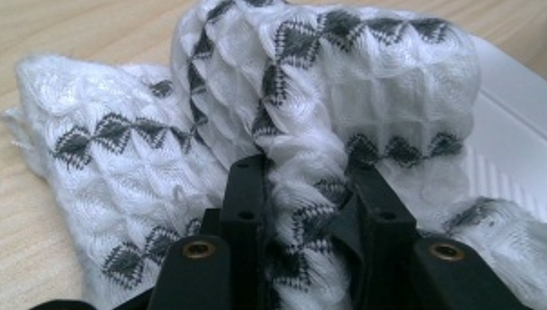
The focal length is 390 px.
[request] Tell me which of the spot at pixel [441, 174] and the spot at pixel [127, 46] sits nearer to the lens.
[1] the spot at pixel [127, 46]
[2] the spot at pixel [441, 174]
[reply] [2]
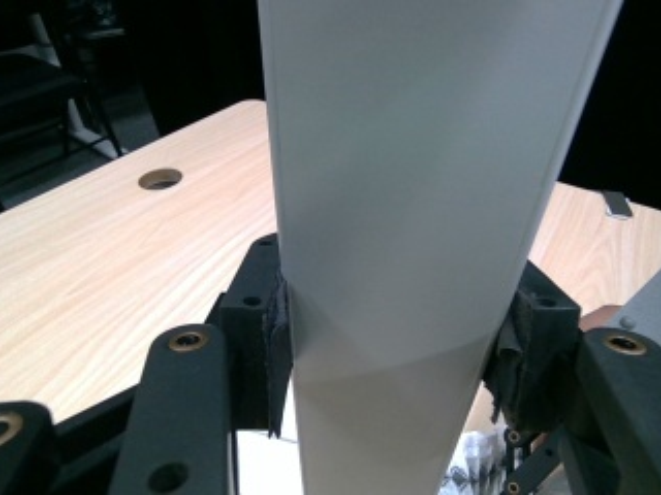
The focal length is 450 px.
[request] Tell me which of the spot at pixel [11, 328] and the spot at pixel [430, 403] sits nearer to the lens.
[1] the spot at pixel [430, 403]
[2] the spot at pixel [11, 328]
[reply] [1]
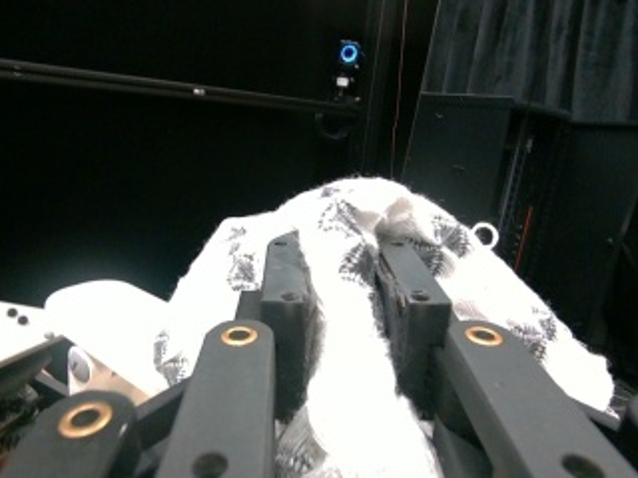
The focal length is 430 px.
[request] Tell me which of the spot at pixel [14, 64] and the spot at pixel [232, 88] sits nearer to the lens.
[1] the spot at pixel [14, 64]
[2] the spot at pixel [232, 88]
[reply] [1]
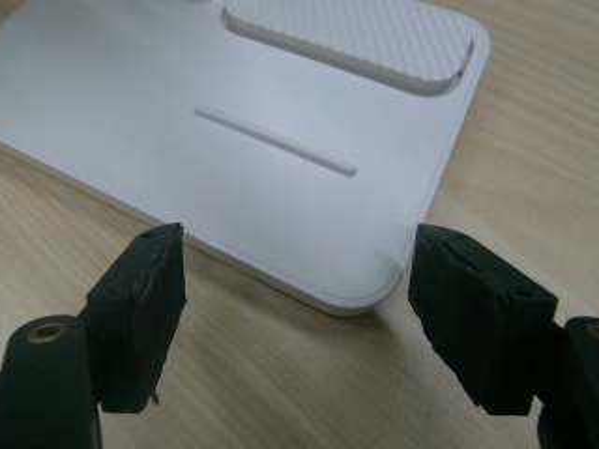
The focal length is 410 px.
[request] Tell me which of the spot at pixel [204, 229] and the spot at pixel [429, 68] sits nearer to the lens.
[1] the spot at pixel [429, 68]
[2] the spot at pixel [204, 229]
[reply] [2]
